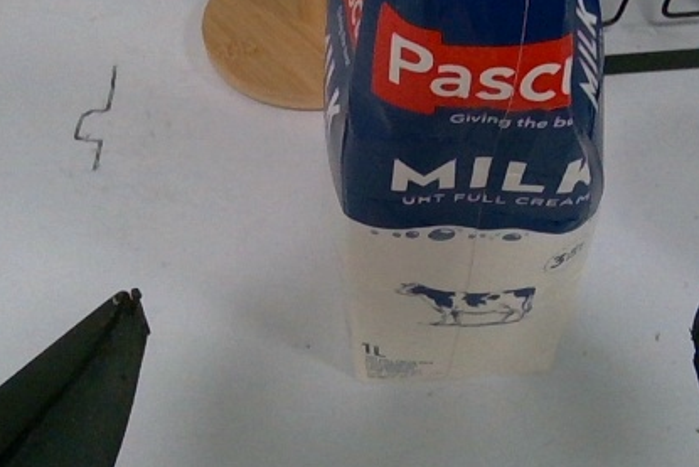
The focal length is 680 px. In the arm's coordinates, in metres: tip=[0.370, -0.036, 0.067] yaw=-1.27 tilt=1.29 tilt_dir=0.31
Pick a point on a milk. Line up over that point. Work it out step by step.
Milk: pixel (472, 64)
Going straight down, the gripper lands: below the image
Gap right in the image ~ 0.012 m
Gap up in the image ~ 0.031 m
Image right, in the arm's axes = (cos(yaw), sin(yaw)) = (cos(-1.27), sin(-1.27)) = (0.296, -0.955)
Image up, in the arm's axes = (-sin(yaw), cos(yaw)) = (0.955, 0.296)
Move = gap right * image right + gap up * image up = 0.012 * (0.296, -0.955) + 0.031 * (0.955, 0.296) = (0.033, -0.002) m
Goal = tip + move = (0.370, -0.036) + (0.033, -0.002) = (0.403, -0.038) m
Distance to move = sqrt(0.033**2 + (-0.002)**2) = 0.033 m
Already lined up (within 0.02 m)? 0.033 >= 0.02, so no
